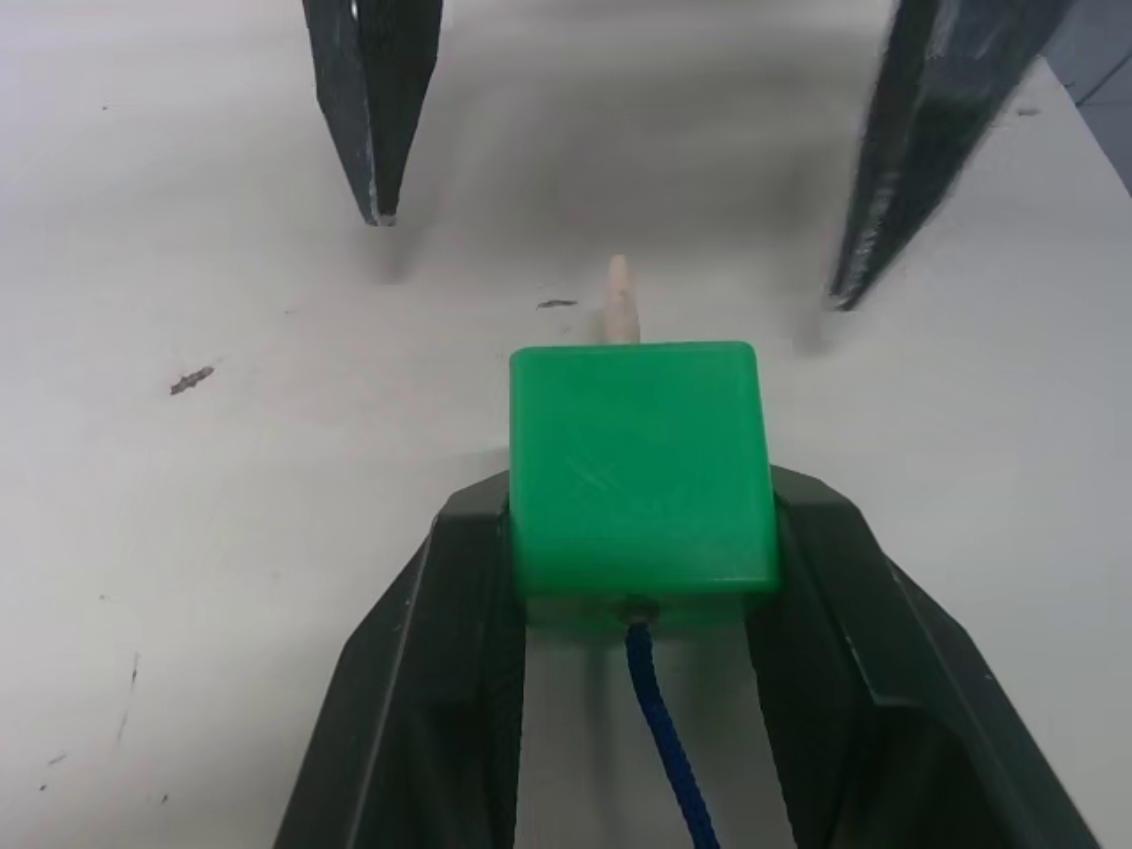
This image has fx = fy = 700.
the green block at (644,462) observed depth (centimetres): 7
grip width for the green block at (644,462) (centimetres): 3
